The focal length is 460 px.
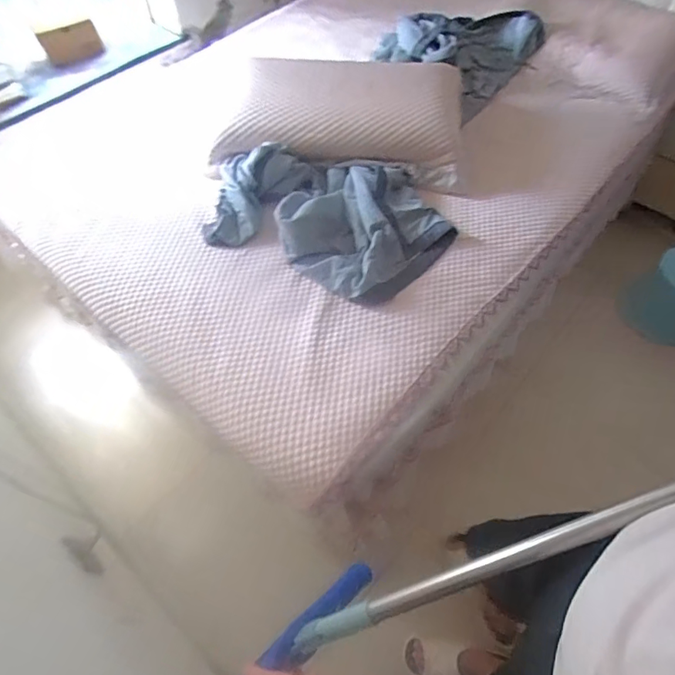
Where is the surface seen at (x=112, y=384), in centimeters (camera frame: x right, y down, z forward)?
(-72.3, 15.2, 146.6)

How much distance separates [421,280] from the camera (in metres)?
1.11

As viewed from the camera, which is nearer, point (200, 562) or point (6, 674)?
point (6, 674)

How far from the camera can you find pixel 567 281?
1.61 metres

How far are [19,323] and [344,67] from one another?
1295 millimetres

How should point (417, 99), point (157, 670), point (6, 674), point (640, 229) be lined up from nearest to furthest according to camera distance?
1. point (6, 674)
2. point (157, 670)
3. point (417, 99)
4. point (640, 229)

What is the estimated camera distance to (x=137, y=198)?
145.2cm

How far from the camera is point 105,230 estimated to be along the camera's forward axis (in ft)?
3.88

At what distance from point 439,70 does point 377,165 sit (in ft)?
1.32

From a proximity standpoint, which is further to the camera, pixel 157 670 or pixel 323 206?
pixel 323 206

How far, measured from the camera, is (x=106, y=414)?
1437 millimetres

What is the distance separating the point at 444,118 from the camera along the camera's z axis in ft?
4.08

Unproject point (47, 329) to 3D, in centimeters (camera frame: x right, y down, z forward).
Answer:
(-96.0, -2.6, 150.6)

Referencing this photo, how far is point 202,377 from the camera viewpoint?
95.0cm

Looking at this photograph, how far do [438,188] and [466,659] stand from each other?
1169 millimetres

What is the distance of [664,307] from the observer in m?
1.60

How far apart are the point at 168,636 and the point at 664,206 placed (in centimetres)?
201.4

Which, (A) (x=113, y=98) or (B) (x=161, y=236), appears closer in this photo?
(B) (x=161, y=236)

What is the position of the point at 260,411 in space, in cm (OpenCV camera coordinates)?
(-15.5, 14.8, 91.2)

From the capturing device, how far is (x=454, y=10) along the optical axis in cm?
214.3

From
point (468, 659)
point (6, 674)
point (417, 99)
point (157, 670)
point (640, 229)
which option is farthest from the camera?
point (640, 229)

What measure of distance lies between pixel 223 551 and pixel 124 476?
0.42 metres

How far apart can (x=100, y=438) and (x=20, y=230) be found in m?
0.65
